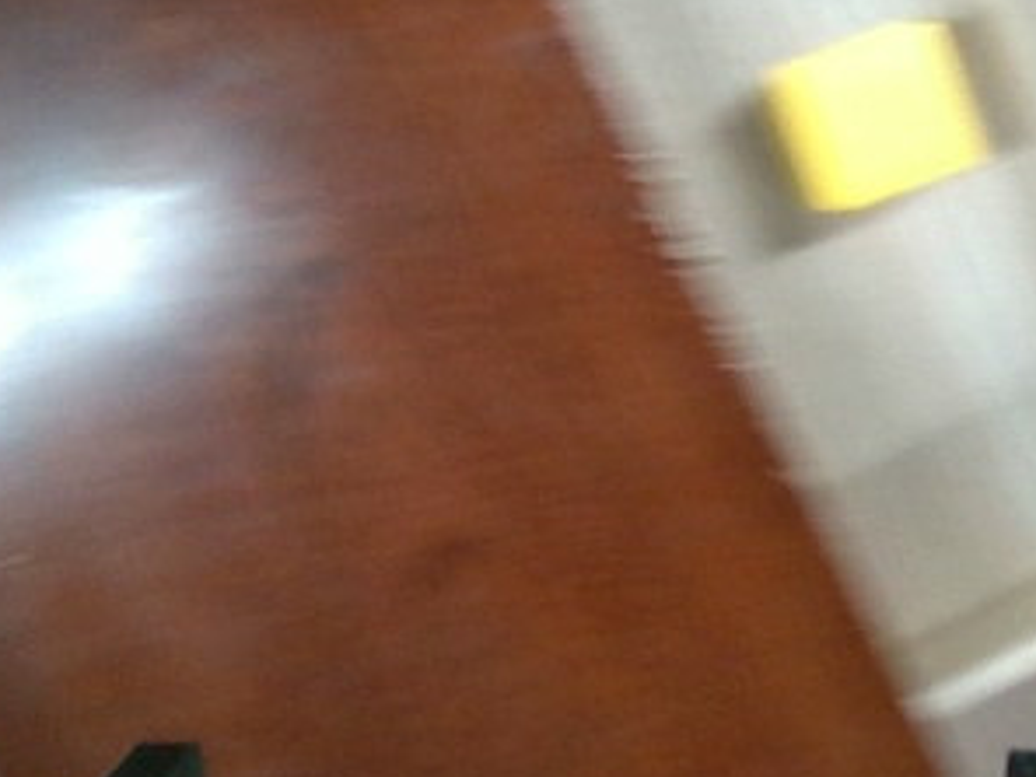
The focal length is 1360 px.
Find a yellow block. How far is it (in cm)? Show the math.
Position in the image: (876, 117)
Endpoints: (848, 41), (903, 192)
Size in the image = sqrt((903 - 848)^2 + (192 - 41)^2) = 161 px
Physical size ≈ 5.2 cm
Depth = focal length * physical size / size in the image = 1360 * 5.2 / 161 = 43.9 cm
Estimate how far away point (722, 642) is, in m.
0.40
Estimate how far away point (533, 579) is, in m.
0.39
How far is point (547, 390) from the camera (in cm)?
38.6
